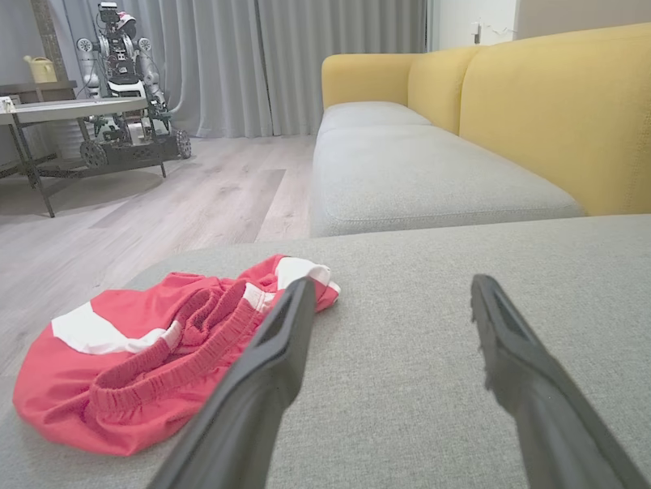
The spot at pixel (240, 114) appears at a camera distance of 399 centimeters.
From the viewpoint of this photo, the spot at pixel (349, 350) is 33 centimeters away.
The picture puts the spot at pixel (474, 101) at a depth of 151 centimeters.
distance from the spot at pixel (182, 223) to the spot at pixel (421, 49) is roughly 298 centimeters
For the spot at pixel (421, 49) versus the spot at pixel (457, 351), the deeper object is the spot at pixel (421, 49).
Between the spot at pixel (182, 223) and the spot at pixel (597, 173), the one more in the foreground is the spot at pixel (597, 173).
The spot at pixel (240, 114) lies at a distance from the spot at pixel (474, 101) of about 293 centimeters.
